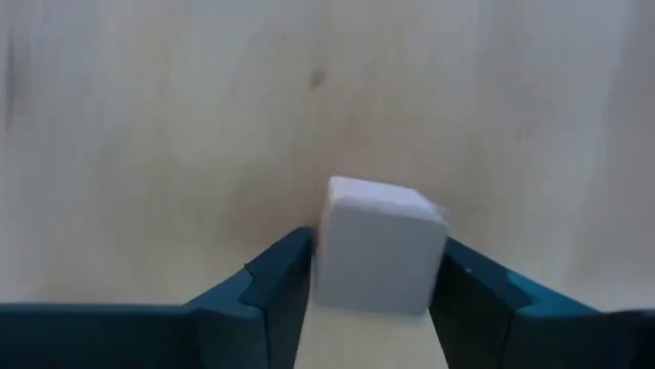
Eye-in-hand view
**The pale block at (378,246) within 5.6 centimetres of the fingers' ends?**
Yes.

